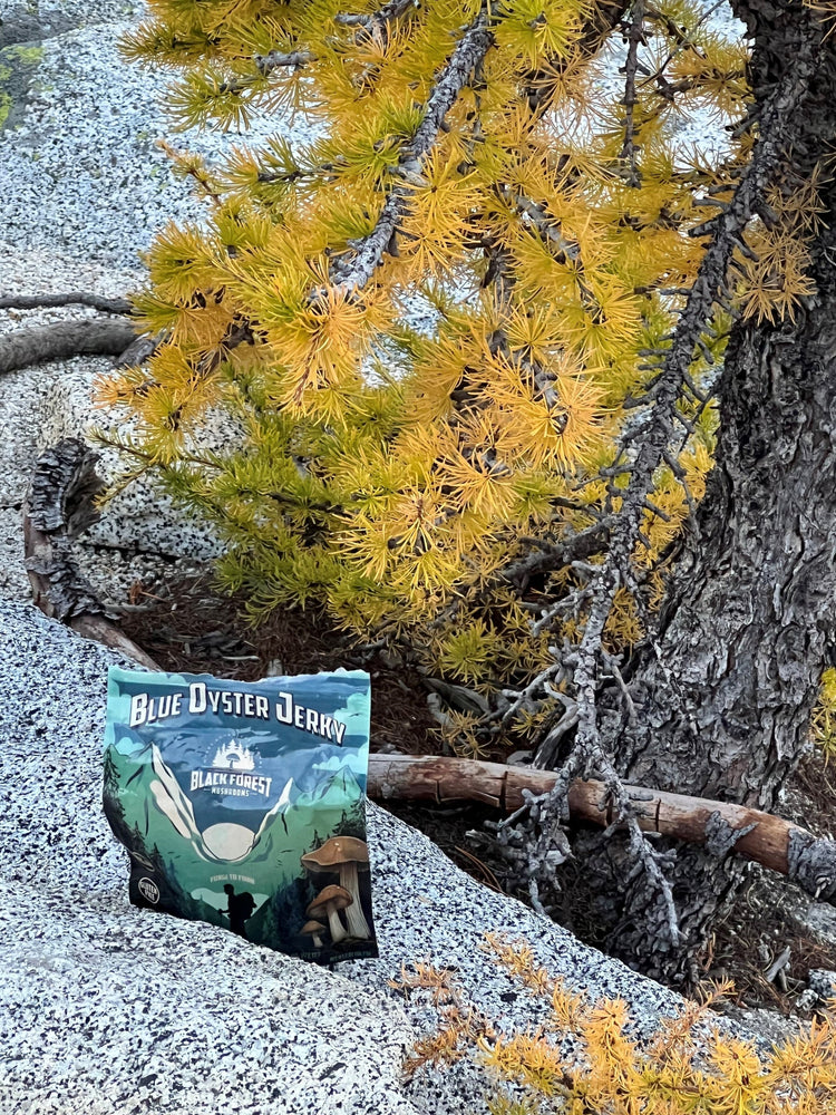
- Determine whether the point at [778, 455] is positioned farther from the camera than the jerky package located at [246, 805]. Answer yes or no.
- Yes.
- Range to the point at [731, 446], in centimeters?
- About 127.2 centimeters.
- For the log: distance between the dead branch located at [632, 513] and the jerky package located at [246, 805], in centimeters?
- About 34.6 centimeters.
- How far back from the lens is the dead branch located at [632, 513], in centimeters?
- About 116.6 centimeters.
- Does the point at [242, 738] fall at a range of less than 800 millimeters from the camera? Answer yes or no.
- No.
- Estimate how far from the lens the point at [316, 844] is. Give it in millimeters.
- About 1047 millimeters.
